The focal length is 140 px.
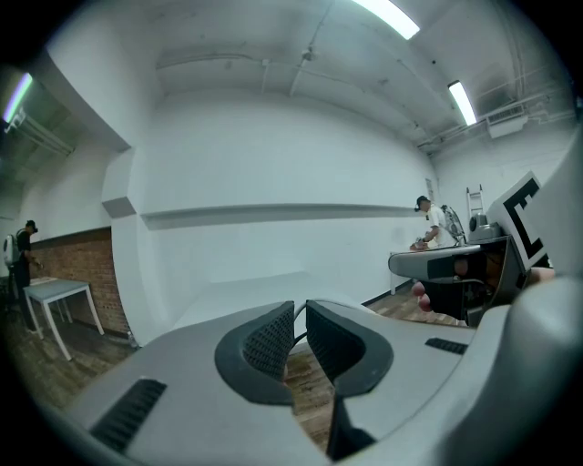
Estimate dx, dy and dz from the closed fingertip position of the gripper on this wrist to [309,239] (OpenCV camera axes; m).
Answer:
(0.142, 0.019, 1.477)

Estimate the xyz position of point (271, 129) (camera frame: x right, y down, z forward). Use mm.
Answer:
(-286, -1177, 1329)

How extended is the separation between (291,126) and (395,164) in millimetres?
1993

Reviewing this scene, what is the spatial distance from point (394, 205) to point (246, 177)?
7.247 feet

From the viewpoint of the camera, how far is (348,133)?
1697 millimetres

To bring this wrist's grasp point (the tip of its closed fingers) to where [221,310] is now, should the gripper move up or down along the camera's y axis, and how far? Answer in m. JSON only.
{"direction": "down", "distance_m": 0.419}

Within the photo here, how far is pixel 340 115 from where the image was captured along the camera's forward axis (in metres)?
1.677

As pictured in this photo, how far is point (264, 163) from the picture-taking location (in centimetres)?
130.1

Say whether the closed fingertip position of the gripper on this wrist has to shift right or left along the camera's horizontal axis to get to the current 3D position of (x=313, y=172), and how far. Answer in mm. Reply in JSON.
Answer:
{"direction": "right", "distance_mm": 190}

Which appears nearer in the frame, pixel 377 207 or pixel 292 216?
pixel 292 216

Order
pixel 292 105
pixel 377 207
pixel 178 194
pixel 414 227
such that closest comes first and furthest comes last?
pixel 178 194, pixel 292 105, pixel 377 207, pixel 414 227

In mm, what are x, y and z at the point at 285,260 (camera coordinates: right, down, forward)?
(-118, 299, 1490)

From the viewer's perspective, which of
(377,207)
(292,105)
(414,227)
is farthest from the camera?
(414,227)

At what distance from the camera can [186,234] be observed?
3.814 feet

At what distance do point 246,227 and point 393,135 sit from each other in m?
3.278

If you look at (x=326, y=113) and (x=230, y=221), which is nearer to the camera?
(x=230, y=221)

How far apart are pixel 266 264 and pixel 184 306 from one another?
3.341ft

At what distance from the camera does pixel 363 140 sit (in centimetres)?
179.9

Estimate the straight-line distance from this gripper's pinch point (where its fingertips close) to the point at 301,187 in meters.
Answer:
1.422

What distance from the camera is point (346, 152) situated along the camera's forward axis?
65.28 inches

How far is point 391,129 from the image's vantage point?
6.983 ft

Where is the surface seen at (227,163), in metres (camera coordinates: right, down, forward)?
(-0.674, -0.688, 1.180)

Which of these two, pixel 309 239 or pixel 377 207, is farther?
pixel 377 207

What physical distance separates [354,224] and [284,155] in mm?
1260

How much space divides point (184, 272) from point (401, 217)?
10.957 ft

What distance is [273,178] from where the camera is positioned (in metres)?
1.327

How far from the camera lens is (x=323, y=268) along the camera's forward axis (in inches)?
64.97
